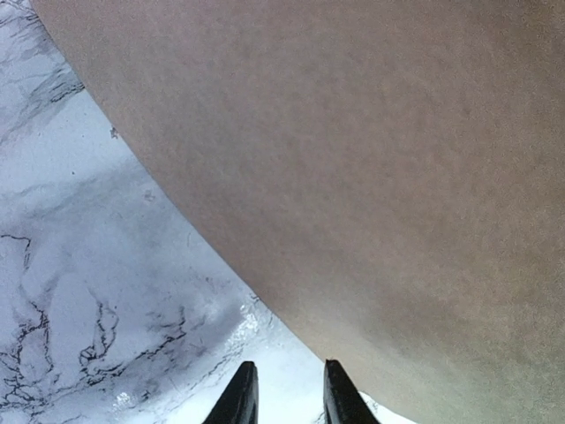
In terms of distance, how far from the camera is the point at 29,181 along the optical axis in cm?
7.8

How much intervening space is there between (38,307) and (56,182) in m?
0.046

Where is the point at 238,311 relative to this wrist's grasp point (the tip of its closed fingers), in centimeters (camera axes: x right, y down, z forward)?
(-2.1, -1.4, 2.6)

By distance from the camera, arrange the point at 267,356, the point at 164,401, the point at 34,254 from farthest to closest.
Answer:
1. the point at 267,356
2. the point at 164,401
3. the point at 34,254

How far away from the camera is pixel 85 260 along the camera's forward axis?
0.292 feet

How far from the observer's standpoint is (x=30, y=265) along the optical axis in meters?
0.078

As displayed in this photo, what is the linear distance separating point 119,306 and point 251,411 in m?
0.060

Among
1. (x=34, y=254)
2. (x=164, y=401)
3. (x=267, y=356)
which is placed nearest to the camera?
(x=34, y=254)

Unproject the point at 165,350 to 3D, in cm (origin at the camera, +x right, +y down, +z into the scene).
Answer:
(-4.8, 5.2, 10.3)

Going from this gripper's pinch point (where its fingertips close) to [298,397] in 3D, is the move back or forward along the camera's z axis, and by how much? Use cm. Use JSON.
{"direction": "forward", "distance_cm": 4.2}

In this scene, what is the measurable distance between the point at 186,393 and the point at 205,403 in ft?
0.034

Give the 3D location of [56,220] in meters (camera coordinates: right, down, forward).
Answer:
(-0.082, 0.001, 0.083)

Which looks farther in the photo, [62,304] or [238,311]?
[238,311]

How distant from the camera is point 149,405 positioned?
0.098 m

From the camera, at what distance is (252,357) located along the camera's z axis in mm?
122

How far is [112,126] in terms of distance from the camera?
0.093 m

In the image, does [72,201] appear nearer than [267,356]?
Yes

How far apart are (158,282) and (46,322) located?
48 millimetres

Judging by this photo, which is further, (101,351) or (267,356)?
(267,356)

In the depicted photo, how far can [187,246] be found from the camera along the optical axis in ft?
0.357

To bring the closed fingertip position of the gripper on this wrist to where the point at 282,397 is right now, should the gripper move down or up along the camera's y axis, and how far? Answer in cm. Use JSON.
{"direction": "down", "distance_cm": 3.6}

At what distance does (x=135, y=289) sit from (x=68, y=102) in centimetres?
7.5

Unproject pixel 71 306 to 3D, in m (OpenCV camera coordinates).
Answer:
(-0.079, 0.032, 0.085)

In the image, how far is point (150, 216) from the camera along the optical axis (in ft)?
0.334

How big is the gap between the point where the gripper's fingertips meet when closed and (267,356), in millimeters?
36

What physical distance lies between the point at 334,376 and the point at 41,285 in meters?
0.105

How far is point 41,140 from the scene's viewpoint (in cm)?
7.9
